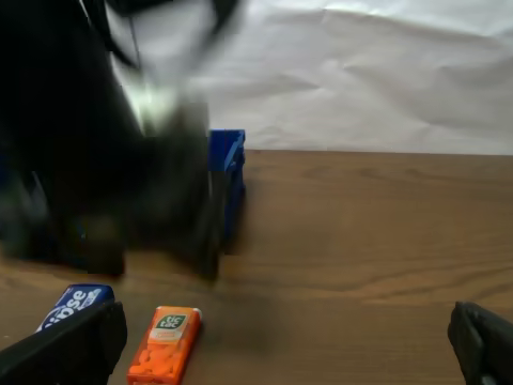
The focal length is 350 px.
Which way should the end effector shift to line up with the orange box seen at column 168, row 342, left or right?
left
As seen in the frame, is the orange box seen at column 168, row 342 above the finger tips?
no
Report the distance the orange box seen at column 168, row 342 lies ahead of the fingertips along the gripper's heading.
around 10.4 cm
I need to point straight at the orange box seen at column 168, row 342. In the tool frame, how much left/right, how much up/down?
9.5 cm left, then 14.9 cm down
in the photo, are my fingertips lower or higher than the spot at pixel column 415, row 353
higher
